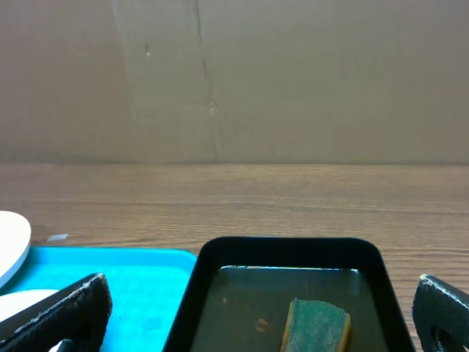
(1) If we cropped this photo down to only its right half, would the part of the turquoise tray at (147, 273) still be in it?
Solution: no
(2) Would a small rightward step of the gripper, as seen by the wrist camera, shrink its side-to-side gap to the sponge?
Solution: yes
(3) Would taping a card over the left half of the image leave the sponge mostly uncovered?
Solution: yes
